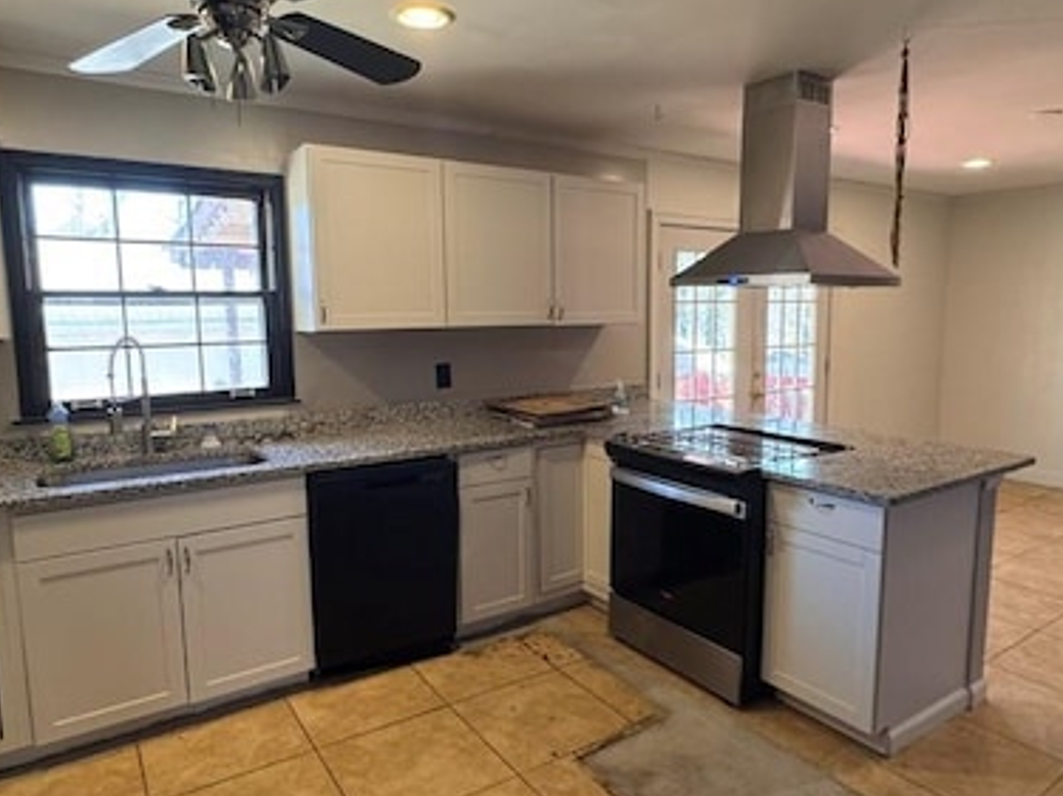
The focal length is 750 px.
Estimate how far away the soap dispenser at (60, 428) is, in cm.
274.6
